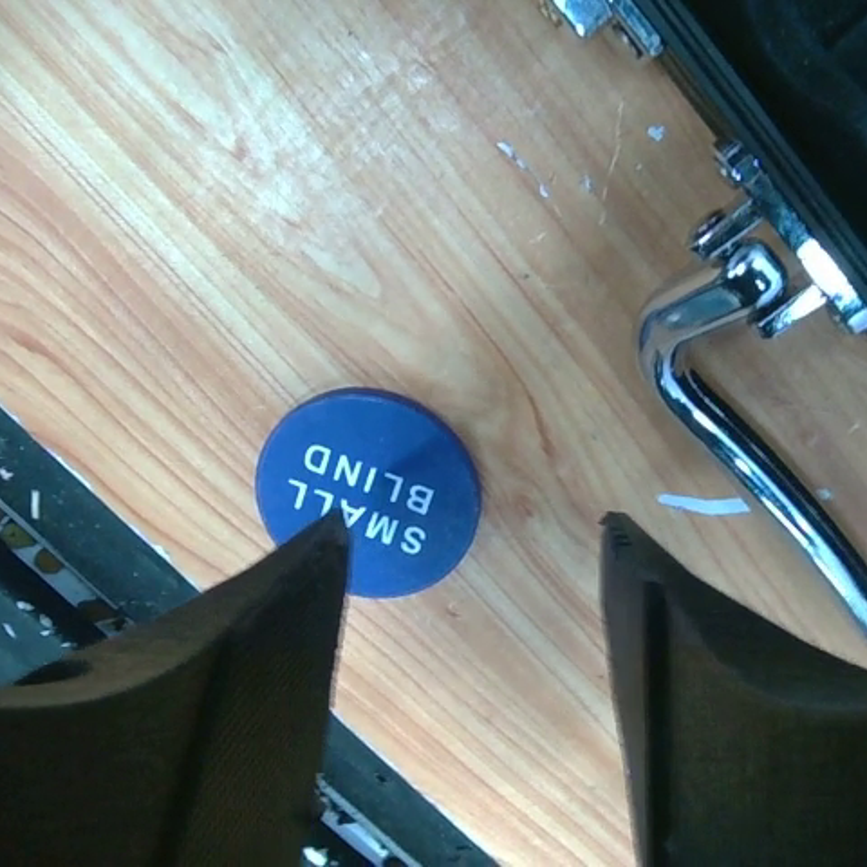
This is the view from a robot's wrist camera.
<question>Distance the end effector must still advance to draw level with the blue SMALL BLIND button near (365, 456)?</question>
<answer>roughly 1.7 centimeters</answer>
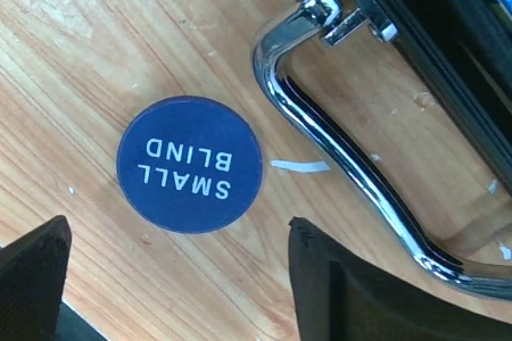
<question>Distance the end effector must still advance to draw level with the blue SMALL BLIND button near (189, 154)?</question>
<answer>roughly 2.2 centimeters</answer>
